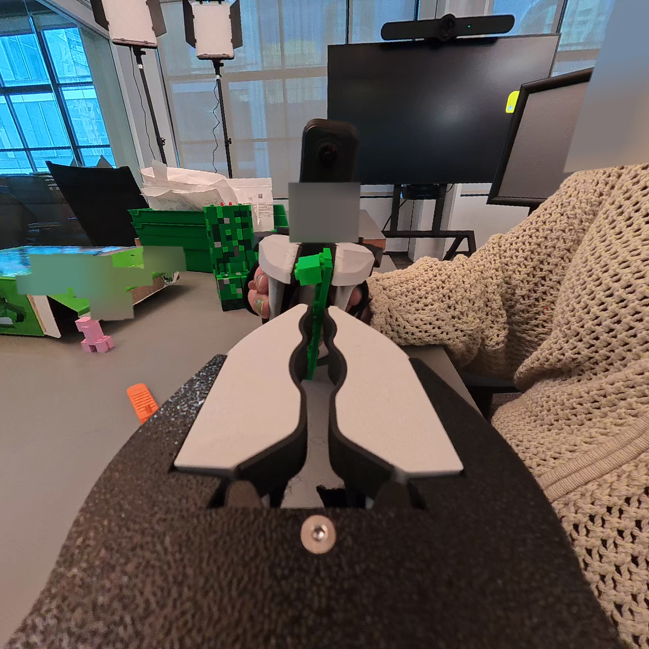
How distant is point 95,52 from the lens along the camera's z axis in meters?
3.15

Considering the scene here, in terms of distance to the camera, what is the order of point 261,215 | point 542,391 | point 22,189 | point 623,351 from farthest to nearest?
point 22,189 → point 261,215 → point 542,391 → point 623,351

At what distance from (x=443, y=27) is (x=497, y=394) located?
2.77 m

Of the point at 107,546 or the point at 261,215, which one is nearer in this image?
the point at 107,546

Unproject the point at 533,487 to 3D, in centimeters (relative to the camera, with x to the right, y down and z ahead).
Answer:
(4.3, 3.4, 6.1)

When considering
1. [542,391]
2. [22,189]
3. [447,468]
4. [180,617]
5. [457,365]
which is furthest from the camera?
[22,189]

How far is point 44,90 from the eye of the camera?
11.424 feet

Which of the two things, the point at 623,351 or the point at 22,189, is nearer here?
the point at 623,351

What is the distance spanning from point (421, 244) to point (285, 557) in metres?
3.95

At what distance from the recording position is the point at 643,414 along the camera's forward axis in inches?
7.45

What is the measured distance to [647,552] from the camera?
16.8 centimetres

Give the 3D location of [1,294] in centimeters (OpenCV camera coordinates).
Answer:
(-38.4, -3.5, 33.8)

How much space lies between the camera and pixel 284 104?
3.58m

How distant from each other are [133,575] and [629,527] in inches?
10.22

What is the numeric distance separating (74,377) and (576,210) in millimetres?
508

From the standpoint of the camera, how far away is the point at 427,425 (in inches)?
2.89

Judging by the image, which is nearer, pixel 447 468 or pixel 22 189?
pixel 447 468

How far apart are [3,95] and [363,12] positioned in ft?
14.21

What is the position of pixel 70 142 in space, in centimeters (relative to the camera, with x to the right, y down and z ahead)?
(-325.0, -231.9, 369.8)

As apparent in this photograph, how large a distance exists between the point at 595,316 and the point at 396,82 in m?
2.84

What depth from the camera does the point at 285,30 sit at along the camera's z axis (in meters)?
3.29

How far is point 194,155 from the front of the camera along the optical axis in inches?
150.05

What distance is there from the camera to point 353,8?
3192mm
